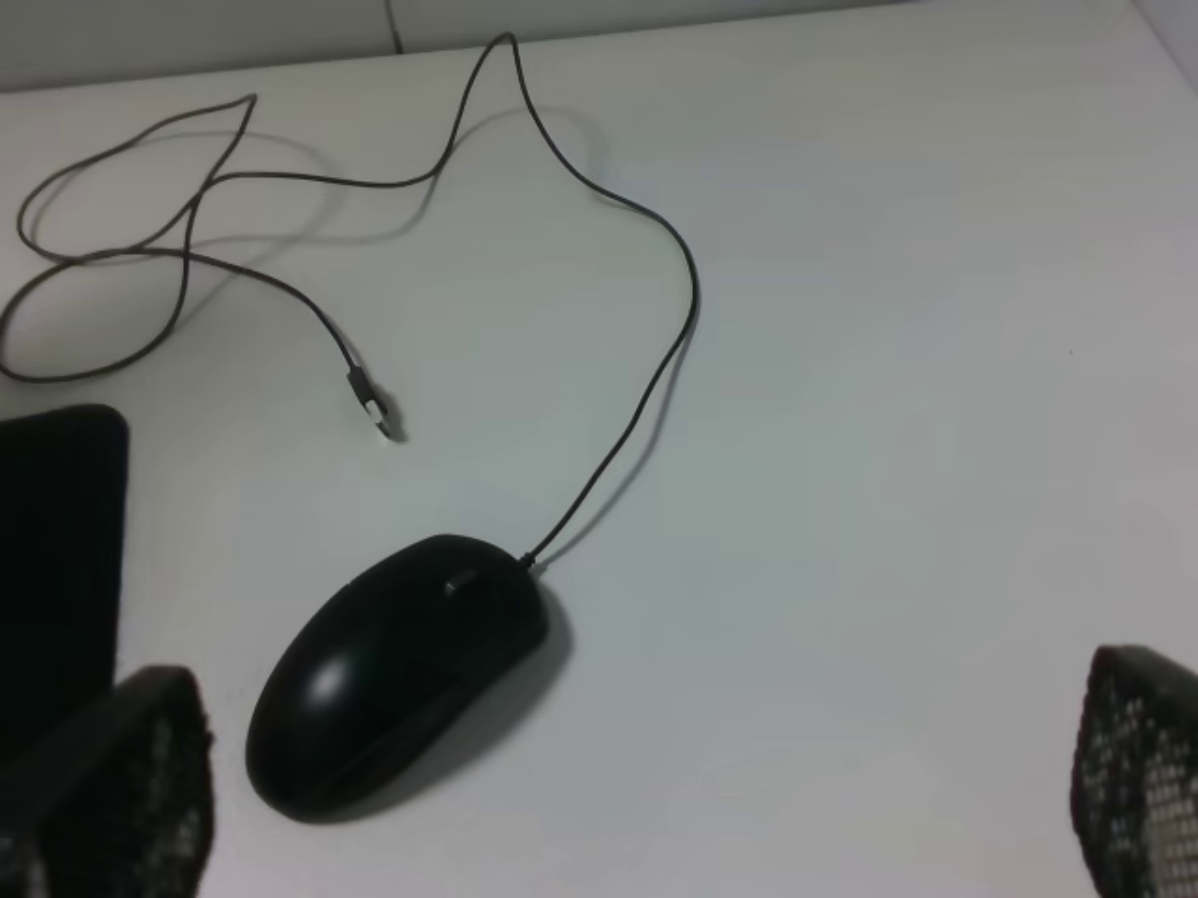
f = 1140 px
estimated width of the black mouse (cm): 5.9
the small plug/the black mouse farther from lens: small plug
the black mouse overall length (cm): 11.1
